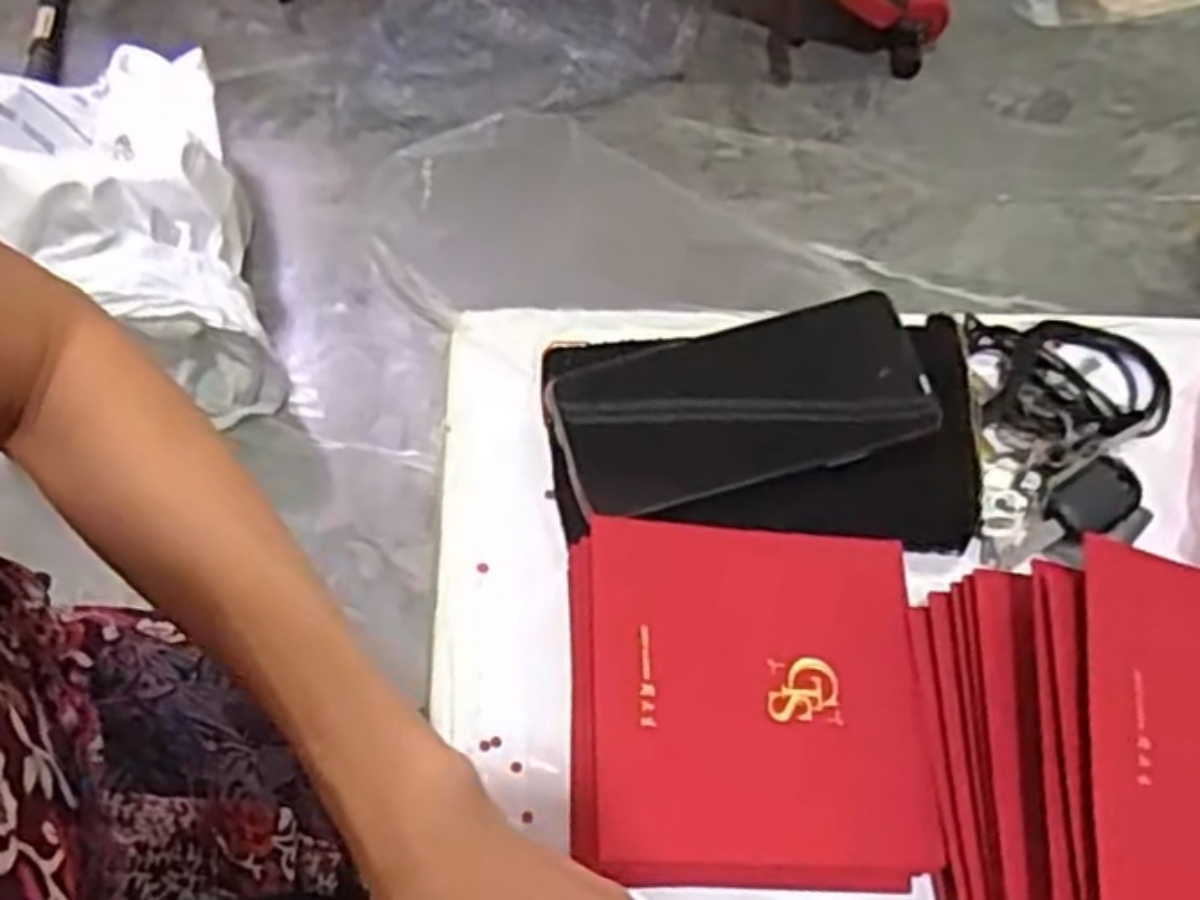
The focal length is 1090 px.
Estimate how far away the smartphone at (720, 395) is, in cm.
50.1
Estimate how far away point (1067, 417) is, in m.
0.505
